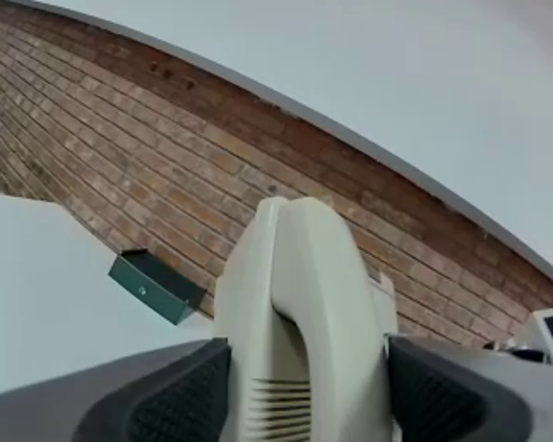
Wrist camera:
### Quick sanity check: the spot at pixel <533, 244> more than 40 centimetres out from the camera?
Yes.

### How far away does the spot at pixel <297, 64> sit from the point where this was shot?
About 66.9 centimetres from the camera.

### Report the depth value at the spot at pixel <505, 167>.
Roughly 58.6 centimetres.

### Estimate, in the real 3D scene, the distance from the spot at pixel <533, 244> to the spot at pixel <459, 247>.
Close to 23.7 centimetres.

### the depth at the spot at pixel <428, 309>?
Approximately 72.8 centimetres.

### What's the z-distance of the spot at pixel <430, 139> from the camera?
Estimated at 61.8 centimetres.

